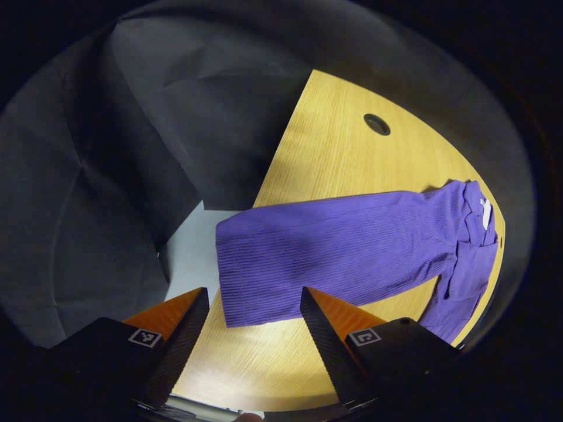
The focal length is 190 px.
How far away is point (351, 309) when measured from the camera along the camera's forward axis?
102mm

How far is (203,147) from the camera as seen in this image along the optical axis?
0.497m

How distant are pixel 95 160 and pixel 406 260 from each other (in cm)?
59.4

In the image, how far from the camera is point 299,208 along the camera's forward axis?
188 millimetres

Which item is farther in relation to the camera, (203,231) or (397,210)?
(203,231)

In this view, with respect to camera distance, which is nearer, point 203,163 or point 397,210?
point 397,210

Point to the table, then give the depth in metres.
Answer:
(340, 152), 0.218 metres

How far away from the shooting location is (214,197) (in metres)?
0.789

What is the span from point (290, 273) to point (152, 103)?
0.487 metres

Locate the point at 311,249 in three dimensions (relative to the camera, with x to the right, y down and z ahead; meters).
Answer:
(0.031, 0.043, 0.181)

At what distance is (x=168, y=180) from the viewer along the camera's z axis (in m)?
0.552

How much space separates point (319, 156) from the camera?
0.210 metres

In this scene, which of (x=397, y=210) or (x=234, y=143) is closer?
(x=397, y=210)

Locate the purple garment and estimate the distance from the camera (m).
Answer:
(346, 247), 0.188 m

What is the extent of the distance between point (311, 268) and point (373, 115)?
0.974 ft

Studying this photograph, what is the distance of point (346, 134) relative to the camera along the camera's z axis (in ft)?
0.754

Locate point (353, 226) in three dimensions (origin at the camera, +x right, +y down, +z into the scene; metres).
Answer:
(0.081, 0.019, 0.196)

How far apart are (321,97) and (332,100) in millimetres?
18

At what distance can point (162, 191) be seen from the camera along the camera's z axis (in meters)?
0.551
